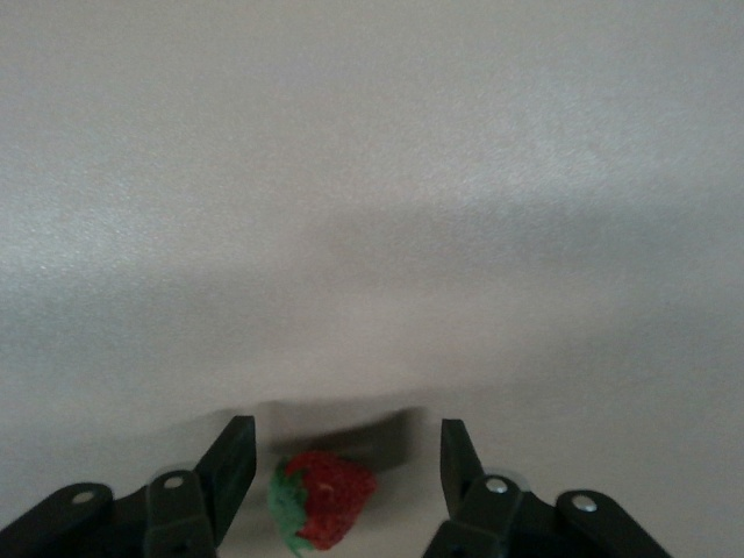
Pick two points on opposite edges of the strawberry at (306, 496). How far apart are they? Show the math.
True size ≈ 3.0 cm
Edges: (273, 475), (352, 525)
Apparent size = sqrt((352 - 273)^2 + (525 - 475)^2) = 93 px
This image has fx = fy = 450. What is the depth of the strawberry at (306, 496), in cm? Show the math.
Depth = focal length * true size / apparent size = 450 * 3.0 / 93 = 14.5 cm
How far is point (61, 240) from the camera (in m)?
0.149
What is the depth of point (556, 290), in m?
0.168
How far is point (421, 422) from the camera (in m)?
0.167
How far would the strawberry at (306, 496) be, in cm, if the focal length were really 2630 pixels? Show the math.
Depth = focal length * true size / apparent size = 2630 * 3.0 / 93 = 84.8 cm
